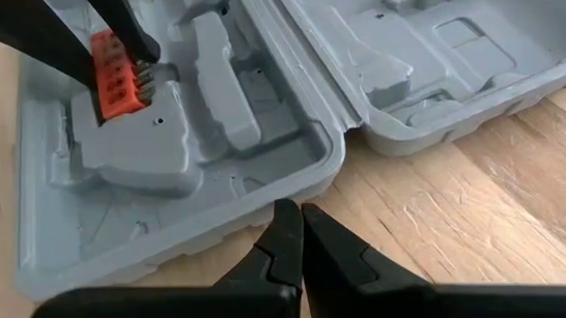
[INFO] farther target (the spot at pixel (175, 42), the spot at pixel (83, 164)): the spot at pixel (175, 42)
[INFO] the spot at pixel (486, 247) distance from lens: 12.8 centimeters
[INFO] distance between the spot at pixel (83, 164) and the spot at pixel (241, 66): 8.1 centimeters
